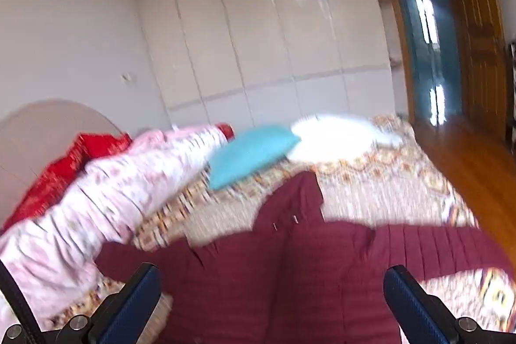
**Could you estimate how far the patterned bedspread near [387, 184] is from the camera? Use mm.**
Somewhere near 818mm.

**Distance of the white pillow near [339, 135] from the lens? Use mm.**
It's 1100mm away.

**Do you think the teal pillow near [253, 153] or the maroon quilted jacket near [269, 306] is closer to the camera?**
I'd say the maroon quilted jacket.

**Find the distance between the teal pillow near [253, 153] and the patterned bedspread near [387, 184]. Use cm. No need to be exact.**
approx 55cm

